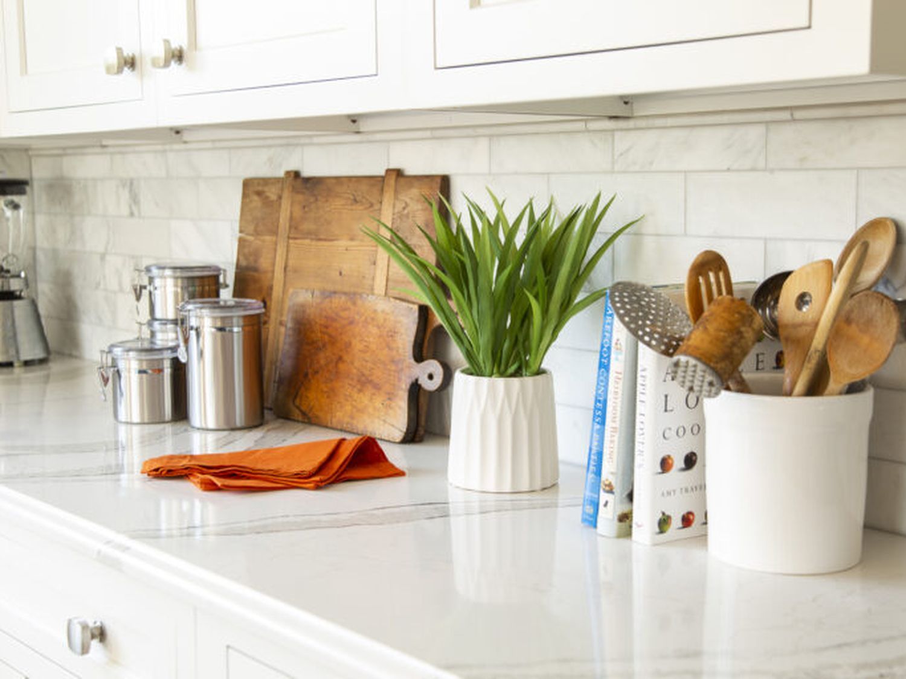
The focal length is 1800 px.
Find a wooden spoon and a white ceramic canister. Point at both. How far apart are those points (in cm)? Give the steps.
Wooden spoon: pixel (827, 322), depth ≈ 165.4 cm
White ceramic canister: pixel (786, 477), depth ≈ 167.0 cm
Difference in the image plane ≈ 14.8 cm
Depth difference = 167.0 − 165.4 = 1.6 cm
Straight-line distance = √(difference in the image plane² + depth difference²) = √(14.8² + 1.6²) = 14.9 cm
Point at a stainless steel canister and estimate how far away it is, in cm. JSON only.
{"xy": [223, 362], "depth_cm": 231.6}
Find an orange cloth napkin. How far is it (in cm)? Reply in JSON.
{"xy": [281, 465], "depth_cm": 206.5}
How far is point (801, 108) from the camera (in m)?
1.834
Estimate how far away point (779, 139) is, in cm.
186.7
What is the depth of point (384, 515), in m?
1.917
